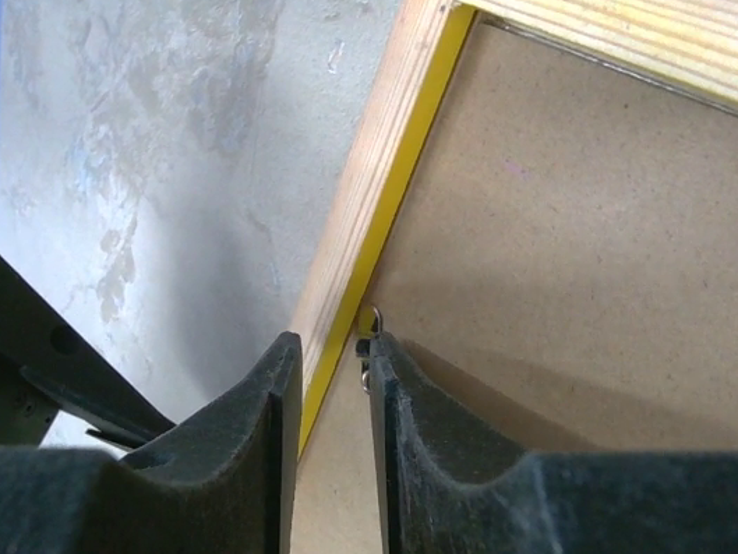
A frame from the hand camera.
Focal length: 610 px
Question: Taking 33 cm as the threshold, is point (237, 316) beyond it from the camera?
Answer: no

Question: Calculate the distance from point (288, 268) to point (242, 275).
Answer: 2.9 cm

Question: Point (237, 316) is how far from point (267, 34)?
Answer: 10.0 cm

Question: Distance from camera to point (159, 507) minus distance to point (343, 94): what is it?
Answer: -13.4 cm

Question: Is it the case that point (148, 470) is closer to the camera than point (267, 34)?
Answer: yes

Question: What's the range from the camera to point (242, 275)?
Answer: 22.1 cm

